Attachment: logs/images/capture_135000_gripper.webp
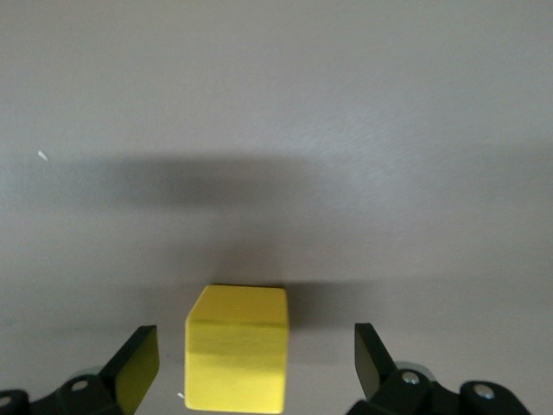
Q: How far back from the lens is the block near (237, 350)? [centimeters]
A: 16.3 cm.
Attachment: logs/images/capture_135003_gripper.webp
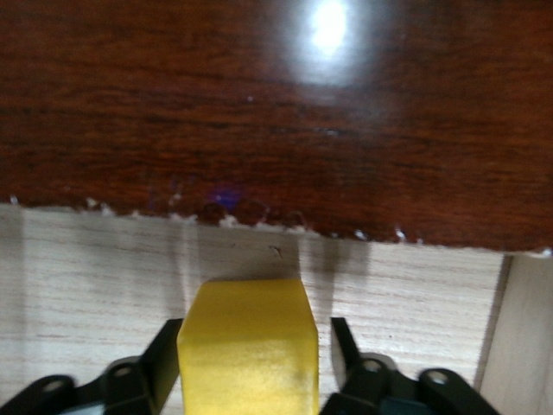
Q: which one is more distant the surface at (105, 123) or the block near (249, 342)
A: The block near (249, 342).
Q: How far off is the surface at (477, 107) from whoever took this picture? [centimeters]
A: 6.9 cm.
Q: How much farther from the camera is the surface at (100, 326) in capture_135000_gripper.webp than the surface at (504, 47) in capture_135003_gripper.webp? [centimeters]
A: 14.3 cm.
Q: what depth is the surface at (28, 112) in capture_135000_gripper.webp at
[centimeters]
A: 19.5 cm.
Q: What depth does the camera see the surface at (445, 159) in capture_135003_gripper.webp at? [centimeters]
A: 7.0 cm.
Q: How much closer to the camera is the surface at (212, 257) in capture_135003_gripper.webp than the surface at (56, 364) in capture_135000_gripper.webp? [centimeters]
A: 5.3 cm.
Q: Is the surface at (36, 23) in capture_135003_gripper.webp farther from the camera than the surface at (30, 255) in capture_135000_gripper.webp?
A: Nope.
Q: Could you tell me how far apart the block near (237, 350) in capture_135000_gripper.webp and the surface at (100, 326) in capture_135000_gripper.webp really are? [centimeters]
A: 10.6 cm.
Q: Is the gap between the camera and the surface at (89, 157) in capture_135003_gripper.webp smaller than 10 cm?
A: Yep.
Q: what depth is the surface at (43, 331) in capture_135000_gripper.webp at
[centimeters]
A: 21.1 cm.
